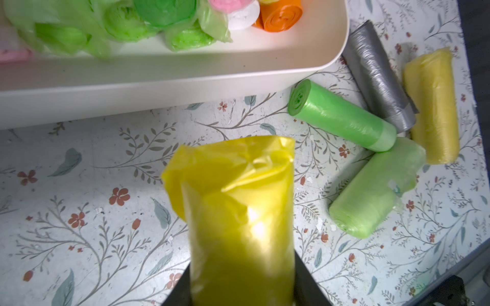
Q1. For the log: distance between the green roll near (317, 106) and the storage box near (53, 88), in metres? Format: JSON
A1. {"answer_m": 0.207}

Q2. Figure out the length of the green roll near (317, 106). Measure in metres. Format: JSON
A2. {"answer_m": 0.149}

Q3. Determine the length of the grey roll near (390, 104). Measure in metres. Format: JSON
A3. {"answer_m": 0.141}

Q4. Range to the green roll near (317, 106), in metres? Format: JSON
A4. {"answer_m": 0.190}

